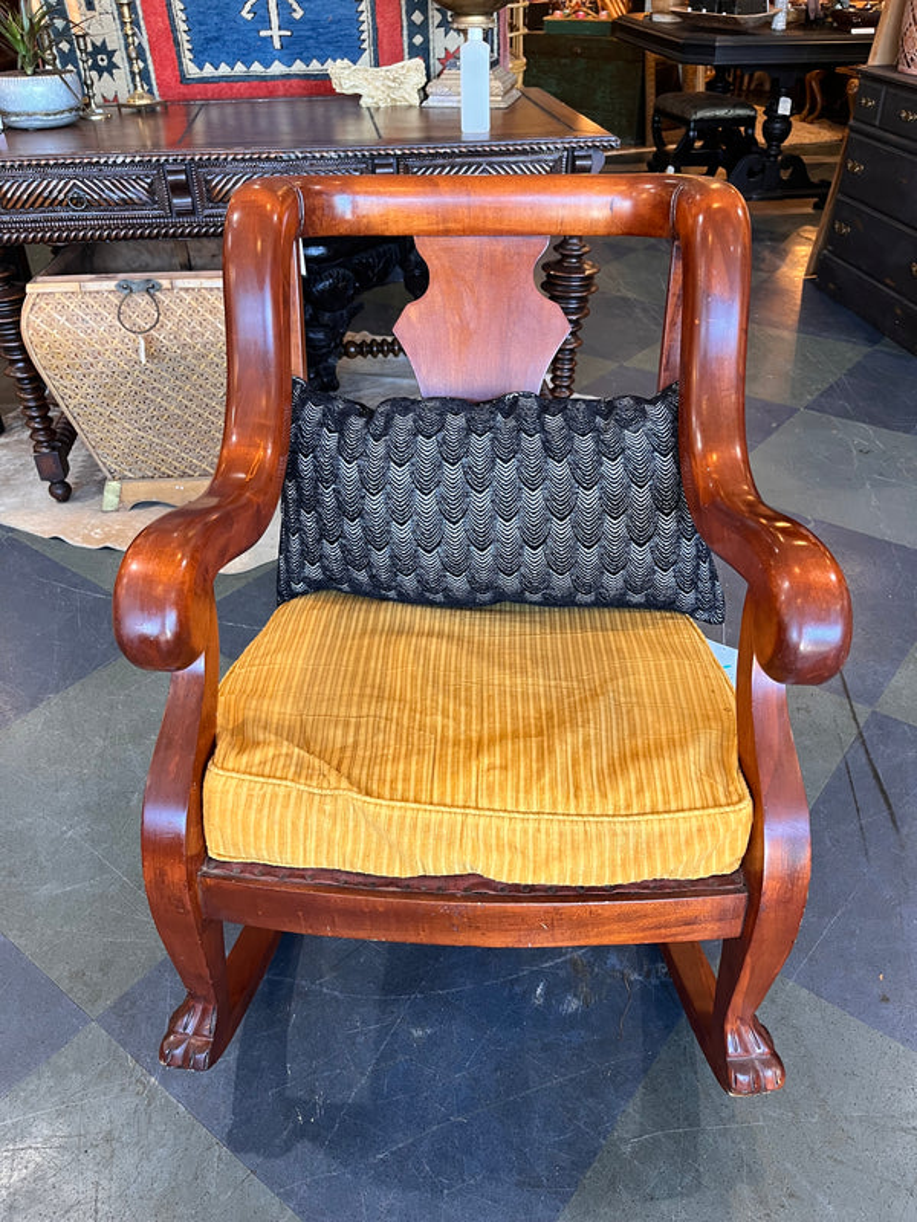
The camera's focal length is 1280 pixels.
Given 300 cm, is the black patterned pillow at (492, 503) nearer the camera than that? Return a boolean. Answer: true
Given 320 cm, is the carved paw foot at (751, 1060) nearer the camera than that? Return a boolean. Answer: true
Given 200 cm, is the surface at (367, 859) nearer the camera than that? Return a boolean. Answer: true
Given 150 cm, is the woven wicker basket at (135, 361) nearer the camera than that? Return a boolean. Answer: false
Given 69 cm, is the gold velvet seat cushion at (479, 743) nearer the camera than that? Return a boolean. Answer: false
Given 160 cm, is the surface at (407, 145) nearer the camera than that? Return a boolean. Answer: false
